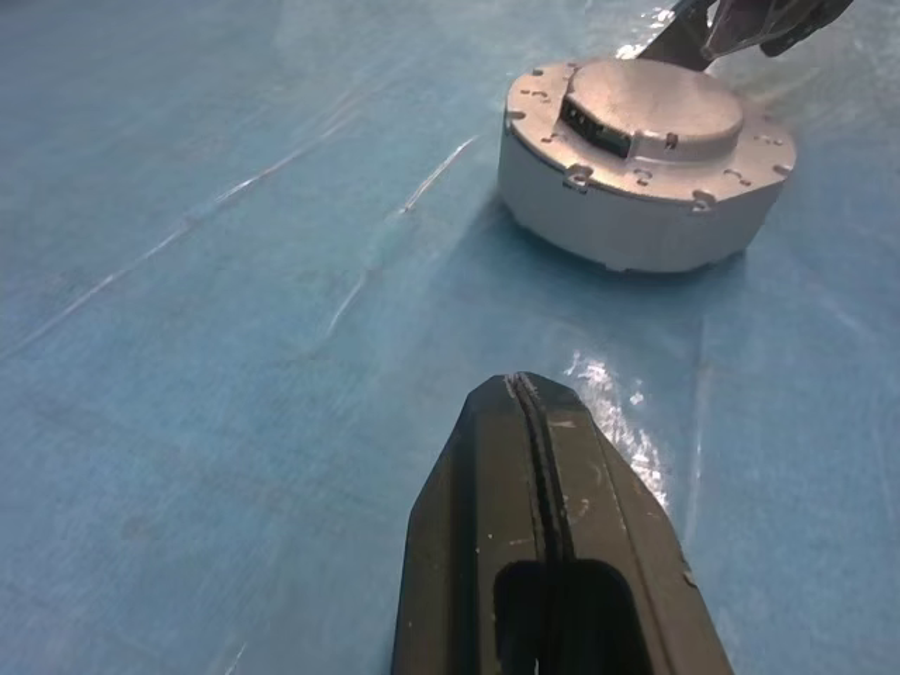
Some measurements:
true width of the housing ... 0.089m
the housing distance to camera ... 0.163m
